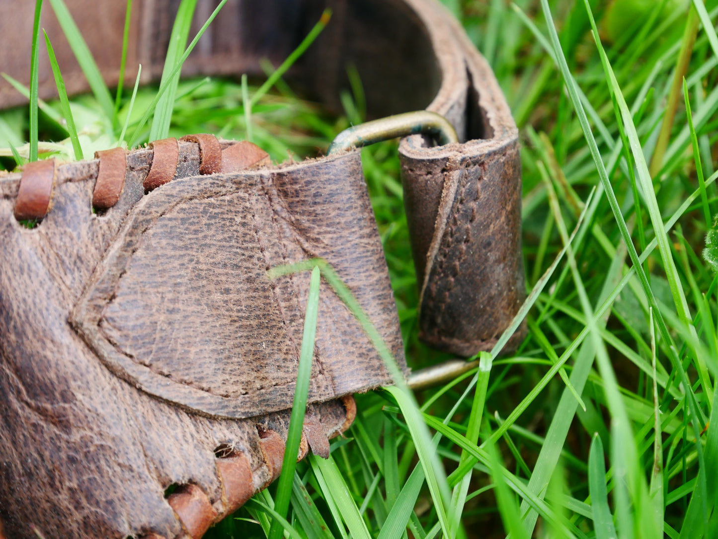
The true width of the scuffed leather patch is 3.8 cm.
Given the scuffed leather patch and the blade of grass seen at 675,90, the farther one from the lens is the blade of grass.
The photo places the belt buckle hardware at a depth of 12.7 cm.
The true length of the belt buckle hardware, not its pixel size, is 4.9 cm.
